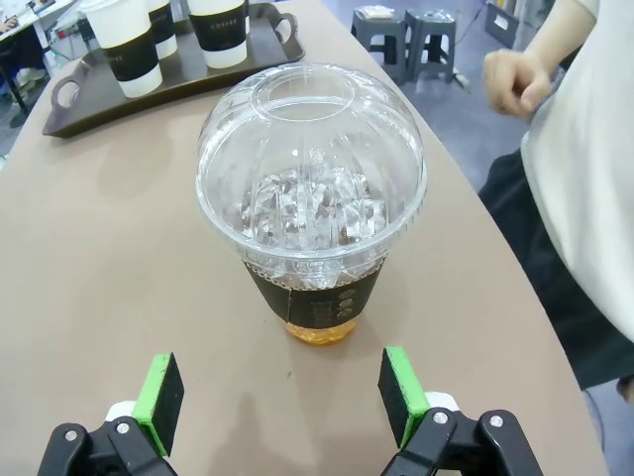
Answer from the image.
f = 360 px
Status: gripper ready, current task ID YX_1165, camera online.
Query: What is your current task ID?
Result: My current task ID is YX_1165.
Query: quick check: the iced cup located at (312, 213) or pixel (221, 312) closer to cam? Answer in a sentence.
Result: Measured from the camera, the closer of the iced cup located at (312, 213) and pixel (221, 312) is the iced cup located at (312, 213).
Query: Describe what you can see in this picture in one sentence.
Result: A clear plastic cup of ice with a domed lid and a dark sleeve stands on a tan table between my two gripper fingers, with a tray of paper cups behind it and a person standing to the right.
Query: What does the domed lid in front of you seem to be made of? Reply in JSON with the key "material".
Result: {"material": "clear plastic"}
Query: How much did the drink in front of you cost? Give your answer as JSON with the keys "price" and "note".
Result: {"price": null, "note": "I can't tell the price from the photo."}
